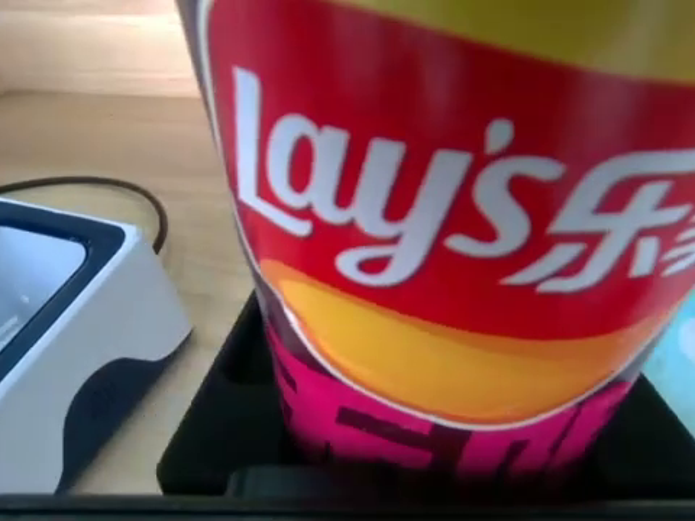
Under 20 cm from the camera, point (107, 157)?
no
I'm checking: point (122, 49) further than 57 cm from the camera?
no
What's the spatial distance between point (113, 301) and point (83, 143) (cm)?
27.6 cm
